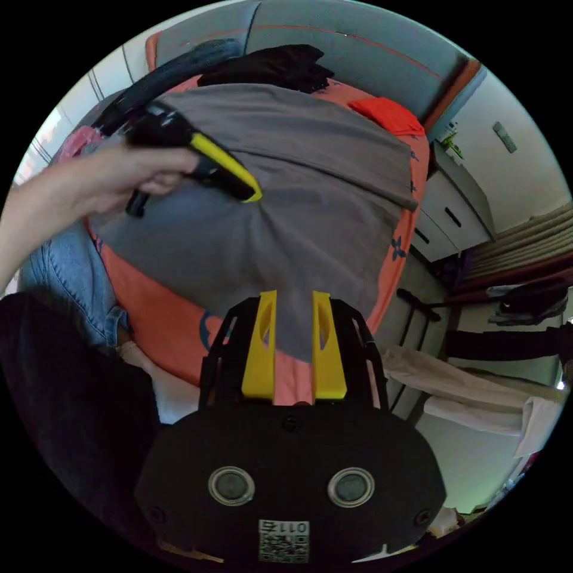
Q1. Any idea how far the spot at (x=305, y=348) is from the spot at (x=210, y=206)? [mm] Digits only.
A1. 247

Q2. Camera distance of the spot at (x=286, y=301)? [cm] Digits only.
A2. 21.5

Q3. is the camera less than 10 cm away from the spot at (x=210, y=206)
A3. no

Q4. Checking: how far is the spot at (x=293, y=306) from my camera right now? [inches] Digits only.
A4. 8.5

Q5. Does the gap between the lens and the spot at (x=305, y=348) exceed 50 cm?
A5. no

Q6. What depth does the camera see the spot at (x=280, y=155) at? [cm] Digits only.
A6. 24.6

